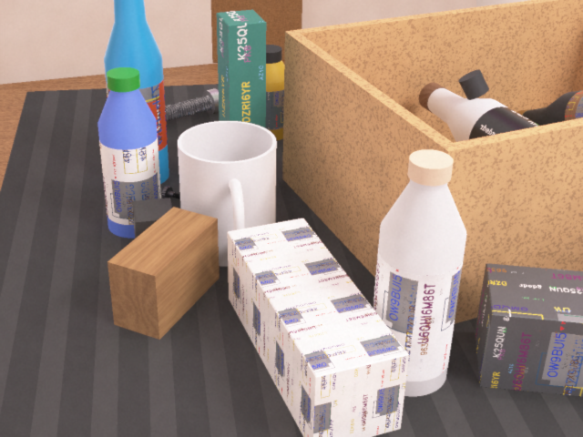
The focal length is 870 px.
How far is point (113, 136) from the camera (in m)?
0.801
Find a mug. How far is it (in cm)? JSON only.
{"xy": [229, 179], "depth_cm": 76.9}
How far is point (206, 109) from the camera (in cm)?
110.5
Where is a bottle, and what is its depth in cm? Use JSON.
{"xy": [127, 150], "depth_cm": 80.7}
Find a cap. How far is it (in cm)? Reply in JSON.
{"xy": [474, 85], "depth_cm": 86.4}
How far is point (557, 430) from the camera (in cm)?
63.8
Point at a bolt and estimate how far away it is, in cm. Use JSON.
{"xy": [194, 106], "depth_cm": 109.3}
